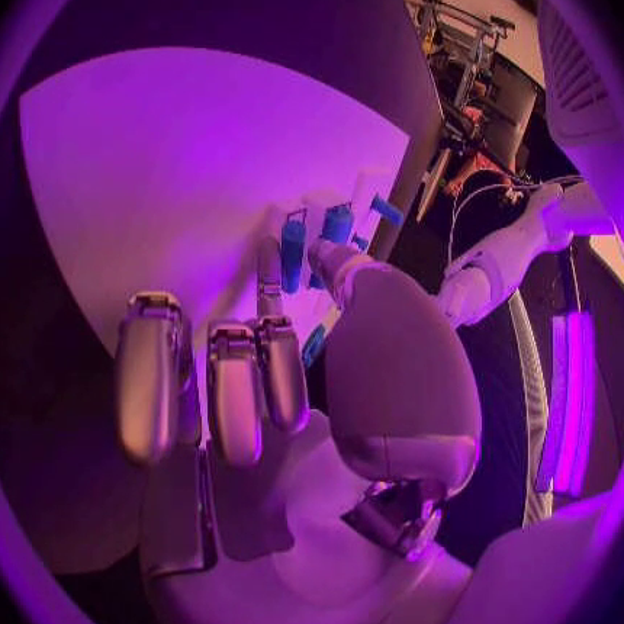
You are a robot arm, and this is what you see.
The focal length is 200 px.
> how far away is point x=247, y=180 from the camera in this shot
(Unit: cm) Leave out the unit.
9.0
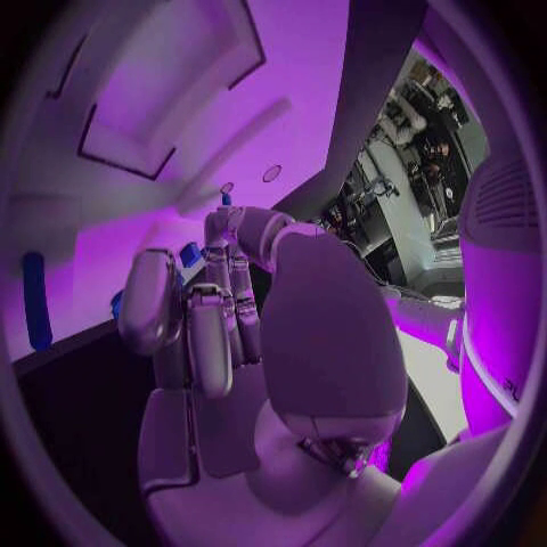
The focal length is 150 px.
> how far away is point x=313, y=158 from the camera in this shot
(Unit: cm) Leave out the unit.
18.1
